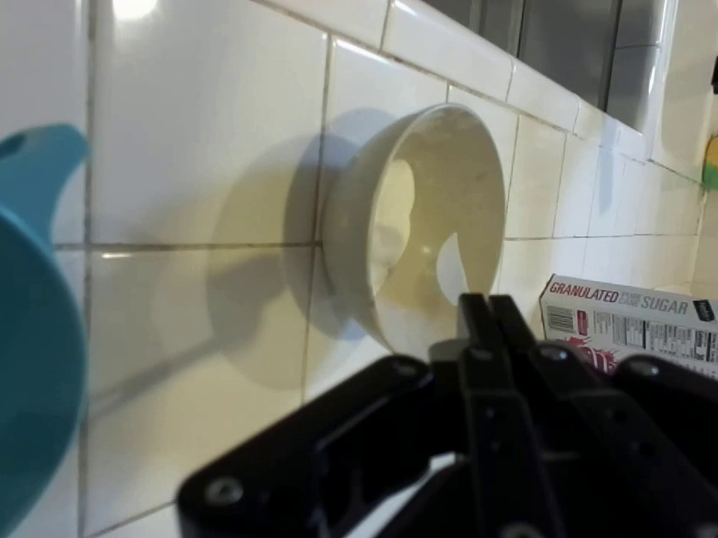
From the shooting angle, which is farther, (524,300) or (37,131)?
(524,300)

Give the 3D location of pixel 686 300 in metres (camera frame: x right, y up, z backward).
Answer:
(0.288, -0.028, -0.468)

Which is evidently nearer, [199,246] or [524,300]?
[199,246]

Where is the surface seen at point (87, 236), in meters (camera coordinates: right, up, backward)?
(-0.094, 0.011, -0.196)

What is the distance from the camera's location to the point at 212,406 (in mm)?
249

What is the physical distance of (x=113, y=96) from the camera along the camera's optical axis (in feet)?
0.638

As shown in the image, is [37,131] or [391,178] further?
[391,178]

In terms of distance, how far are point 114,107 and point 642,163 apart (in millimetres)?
750

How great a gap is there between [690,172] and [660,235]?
0.210m

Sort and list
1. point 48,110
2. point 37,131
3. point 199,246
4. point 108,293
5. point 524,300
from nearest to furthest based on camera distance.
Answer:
point 37,131 < point 48,110 < point 108,293 < point 199,246 < point 524,300

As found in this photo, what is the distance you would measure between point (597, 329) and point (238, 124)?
1.351ft

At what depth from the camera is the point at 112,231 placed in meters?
0.202

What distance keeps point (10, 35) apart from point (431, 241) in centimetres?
21.2

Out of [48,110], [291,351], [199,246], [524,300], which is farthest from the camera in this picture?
[524,300]

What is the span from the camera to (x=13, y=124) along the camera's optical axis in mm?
174

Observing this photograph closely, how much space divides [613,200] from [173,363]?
1.996 ft

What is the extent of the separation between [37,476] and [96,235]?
0.289ft

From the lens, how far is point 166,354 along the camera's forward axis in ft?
0.744

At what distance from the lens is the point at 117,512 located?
0.222 metres

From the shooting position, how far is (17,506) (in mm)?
134

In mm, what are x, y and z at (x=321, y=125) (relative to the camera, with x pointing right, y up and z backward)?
(-18, 70, -270)

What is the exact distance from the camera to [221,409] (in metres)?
0.253

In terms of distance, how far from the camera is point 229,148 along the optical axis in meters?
0.233
